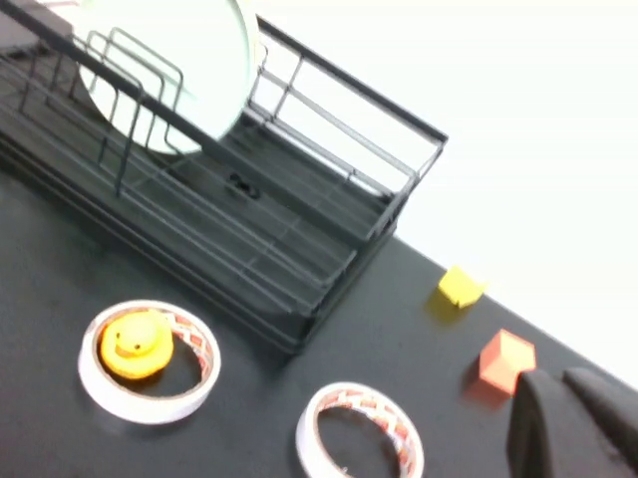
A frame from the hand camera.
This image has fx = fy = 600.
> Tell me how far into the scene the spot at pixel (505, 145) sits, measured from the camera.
Roughly 26.3 in.
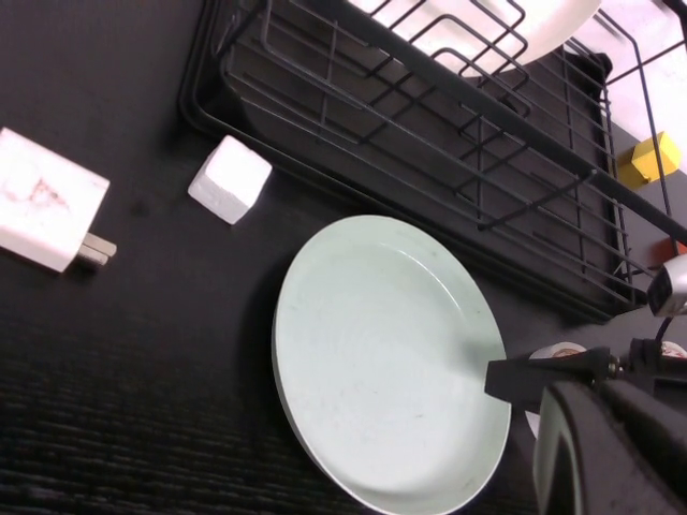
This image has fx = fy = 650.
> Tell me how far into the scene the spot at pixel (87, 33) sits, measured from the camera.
Roughly 15.7 in.
